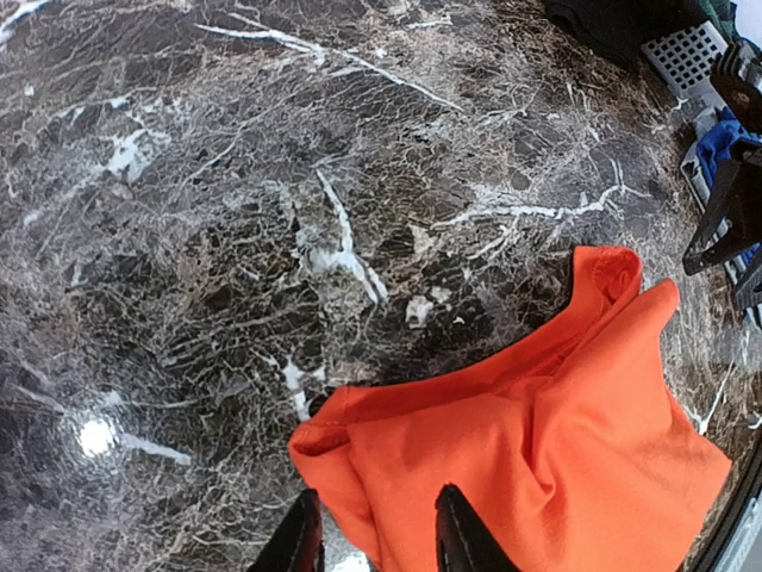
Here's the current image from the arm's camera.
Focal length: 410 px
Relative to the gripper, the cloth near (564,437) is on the right.
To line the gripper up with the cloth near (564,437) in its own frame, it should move 7.3 cm to the right and 2.3 cm down.
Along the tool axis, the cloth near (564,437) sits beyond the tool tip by 4.2 cm.
